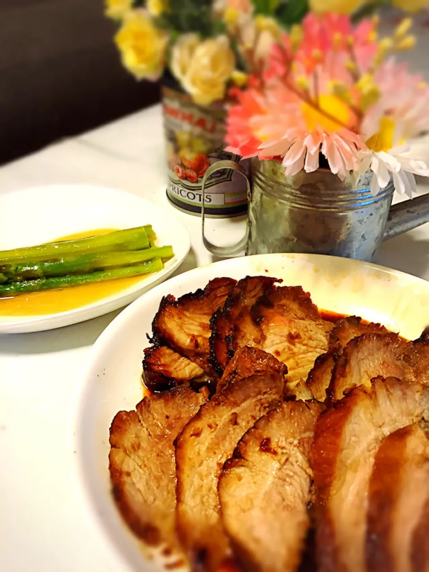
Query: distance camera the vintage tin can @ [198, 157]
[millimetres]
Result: 550 mm
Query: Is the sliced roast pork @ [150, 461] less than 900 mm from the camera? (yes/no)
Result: Yes
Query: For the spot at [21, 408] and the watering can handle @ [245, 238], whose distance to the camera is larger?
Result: The watering can handle @ [245, 238]
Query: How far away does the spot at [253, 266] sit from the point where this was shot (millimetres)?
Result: 533 mm
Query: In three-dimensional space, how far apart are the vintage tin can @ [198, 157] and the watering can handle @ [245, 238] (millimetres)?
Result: 79 mm
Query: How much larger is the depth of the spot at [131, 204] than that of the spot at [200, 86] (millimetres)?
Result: 274 mm
